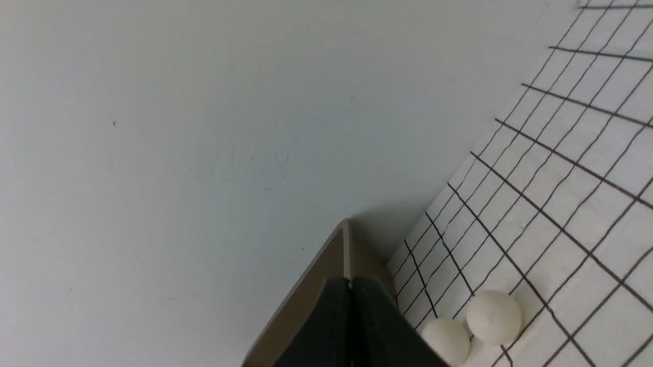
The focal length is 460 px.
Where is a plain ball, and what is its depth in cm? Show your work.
Position in the image: (493, 307)
Endpoints: (494, 290), (494, 345)
Apparent span = 345 - 290 = 55 px
True span ~ 4.2 cm
Distance from the camera = focal length * true span / apparent span = 460 * 4.2 / 55 = 35.1 cm
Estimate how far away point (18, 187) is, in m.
0.61
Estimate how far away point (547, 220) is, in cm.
39.4
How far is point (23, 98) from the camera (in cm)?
55.6
